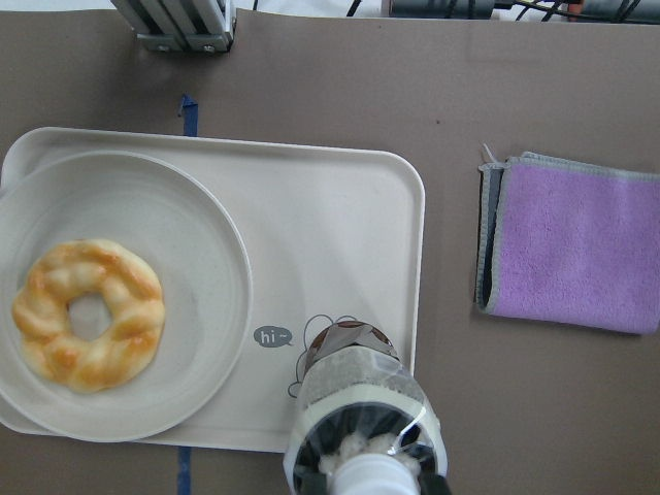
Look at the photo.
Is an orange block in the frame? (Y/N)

N

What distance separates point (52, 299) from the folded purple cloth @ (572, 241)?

37.1 centimetres

